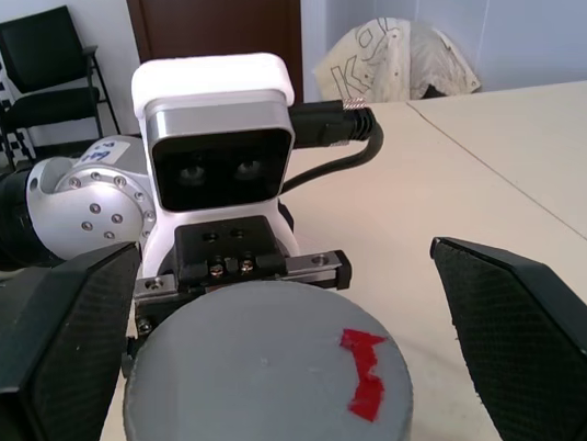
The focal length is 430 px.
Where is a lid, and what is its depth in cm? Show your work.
Position in the image: (268, 400)
Opposite edges: (126, 385), (412, 385)
Apparent span = 412 − 126 = 286 px
True span ≈ 4.9 cm
Depth = focal length × true span ÷ apparent span = 430 × 4.9 ÷ 286 = 7.4 cm
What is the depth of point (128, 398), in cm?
7.5
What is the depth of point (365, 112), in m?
0.153
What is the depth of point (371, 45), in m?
1.372
